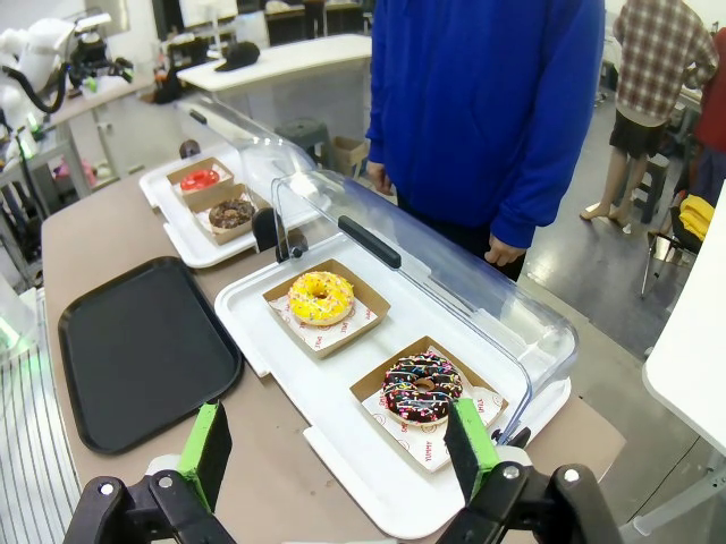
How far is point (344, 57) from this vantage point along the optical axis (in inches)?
69.23

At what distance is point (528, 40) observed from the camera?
0.493 meters

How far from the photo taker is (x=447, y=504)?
373mm

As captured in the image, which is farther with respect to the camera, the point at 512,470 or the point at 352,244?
the point at 352,244

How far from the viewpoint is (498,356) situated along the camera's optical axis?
0.533 metres

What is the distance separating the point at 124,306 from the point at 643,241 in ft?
7.693

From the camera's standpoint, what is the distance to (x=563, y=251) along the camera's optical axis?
185.8 cm

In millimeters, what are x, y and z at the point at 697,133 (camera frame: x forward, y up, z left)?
(1418, 711, -1611)

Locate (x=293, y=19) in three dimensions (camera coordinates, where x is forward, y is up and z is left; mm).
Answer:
(3322, 2476, 669)

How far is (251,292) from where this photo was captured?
0.625m

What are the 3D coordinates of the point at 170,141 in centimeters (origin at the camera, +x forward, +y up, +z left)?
(304.4, 116.4, 161.4)

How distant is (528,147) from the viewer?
603 millimetres

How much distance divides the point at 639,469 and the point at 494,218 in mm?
999

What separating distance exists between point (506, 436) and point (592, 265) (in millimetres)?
1708

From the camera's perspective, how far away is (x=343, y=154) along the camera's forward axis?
8.501ft

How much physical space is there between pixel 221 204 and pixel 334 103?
2.473 metres

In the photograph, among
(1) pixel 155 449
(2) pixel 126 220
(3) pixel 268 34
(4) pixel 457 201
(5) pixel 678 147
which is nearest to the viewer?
(1) pixel 155 449

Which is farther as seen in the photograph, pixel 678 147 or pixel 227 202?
pixel 678 147

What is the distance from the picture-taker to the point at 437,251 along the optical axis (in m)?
0.438

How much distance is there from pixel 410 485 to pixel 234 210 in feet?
1.944

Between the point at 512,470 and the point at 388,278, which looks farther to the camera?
the point at 388,278

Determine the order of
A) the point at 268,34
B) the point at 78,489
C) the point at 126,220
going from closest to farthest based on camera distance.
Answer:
1. the point at 78,489
2. the point at 126,220
3. the point at 268,34

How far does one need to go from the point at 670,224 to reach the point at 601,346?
2.448 feet
